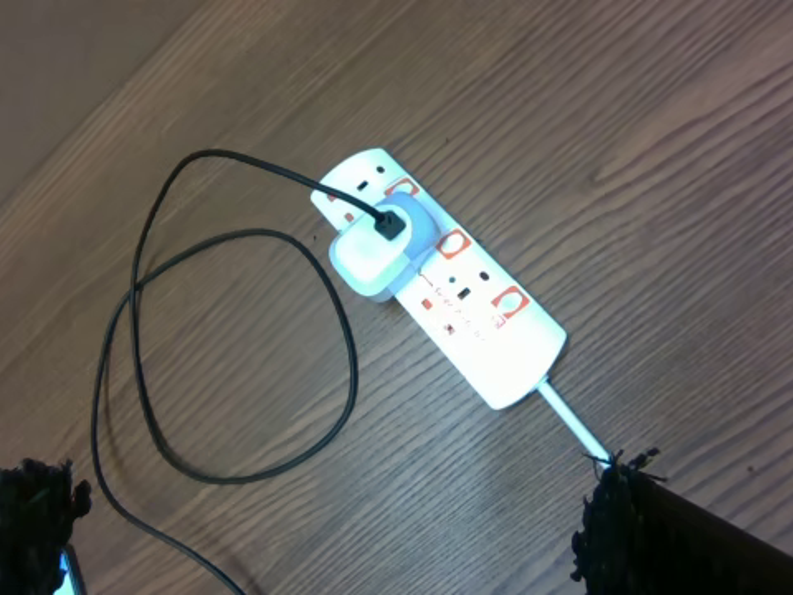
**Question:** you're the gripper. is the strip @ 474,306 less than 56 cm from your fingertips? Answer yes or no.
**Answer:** Yes

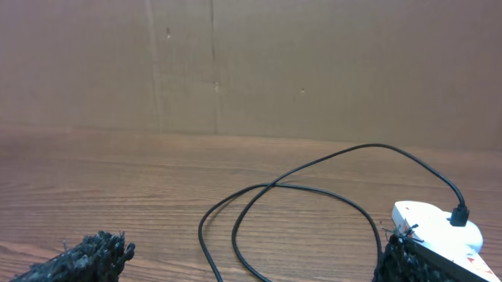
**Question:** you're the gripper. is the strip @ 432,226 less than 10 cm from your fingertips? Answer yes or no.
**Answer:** No

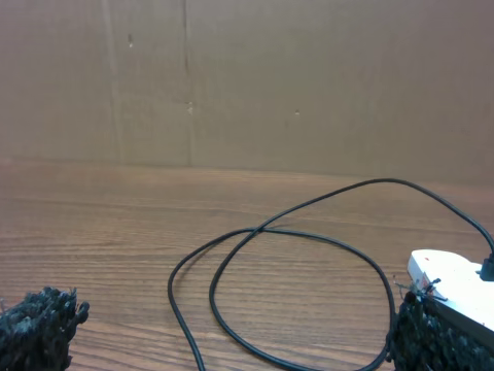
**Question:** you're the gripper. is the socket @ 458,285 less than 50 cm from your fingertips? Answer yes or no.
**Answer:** Yes

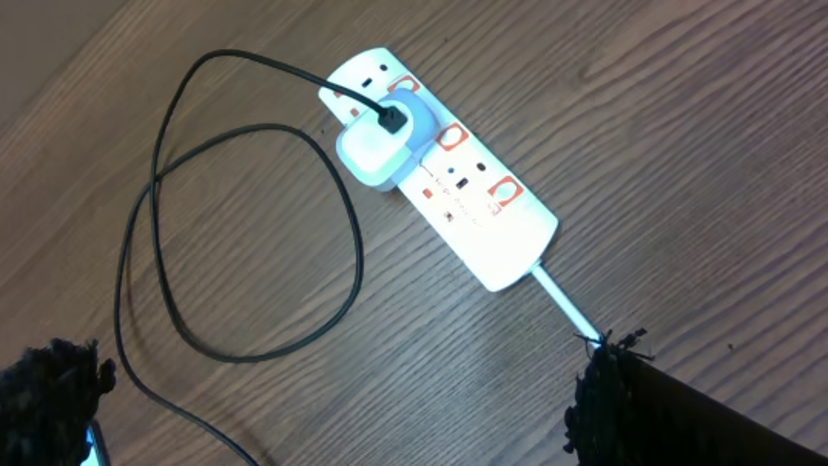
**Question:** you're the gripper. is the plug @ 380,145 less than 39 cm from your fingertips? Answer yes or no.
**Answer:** Yes

